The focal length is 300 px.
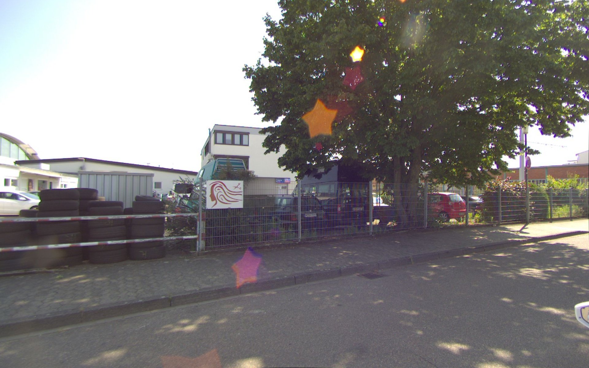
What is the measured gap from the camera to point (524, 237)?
968cm

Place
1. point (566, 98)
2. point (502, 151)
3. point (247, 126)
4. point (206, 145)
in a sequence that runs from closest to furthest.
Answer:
point (566, 98) < point (502, 151) < point (247, 126) < point (206, 145)

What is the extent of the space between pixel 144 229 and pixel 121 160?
39.0m

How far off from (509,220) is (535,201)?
3649mm

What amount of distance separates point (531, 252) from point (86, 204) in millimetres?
10297

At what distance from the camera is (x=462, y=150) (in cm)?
1019

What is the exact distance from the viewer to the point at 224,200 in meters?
6.76

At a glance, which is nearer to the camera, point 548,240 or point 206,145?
point 548,240

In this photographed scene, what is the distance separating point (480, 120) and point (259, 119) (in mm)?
8756

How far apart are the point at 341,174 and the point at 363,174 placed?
952mm

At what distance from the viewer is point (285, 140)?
13770mm

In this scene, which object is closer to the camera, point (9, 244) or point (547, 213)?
point (9, 244)

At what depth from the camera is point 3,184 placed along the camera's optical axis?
71.5ft

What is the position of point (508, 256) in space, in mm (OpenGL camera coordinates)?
(4850, -1552, -6923)

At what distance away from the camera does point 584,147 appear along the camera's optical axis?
162ft

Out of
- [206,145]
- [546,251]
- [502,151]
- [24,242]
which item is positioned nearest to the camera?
[24,242]

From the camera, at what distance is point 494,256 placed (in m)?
7.05

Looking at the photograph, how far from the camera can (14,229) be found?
5214 mm

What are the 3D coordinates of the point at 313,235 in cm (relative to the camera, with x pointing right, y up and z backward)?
(45, -131, -834)

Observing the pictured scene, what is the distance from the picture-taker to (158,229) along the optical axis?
6309mm

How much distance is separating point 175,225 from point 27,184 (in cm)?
2726

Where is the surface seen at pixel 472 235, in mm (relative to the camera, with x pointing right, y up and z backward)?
(5465, -1465, -9390)

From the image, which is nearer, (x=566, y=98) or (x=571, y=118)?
(x=566, y=98)
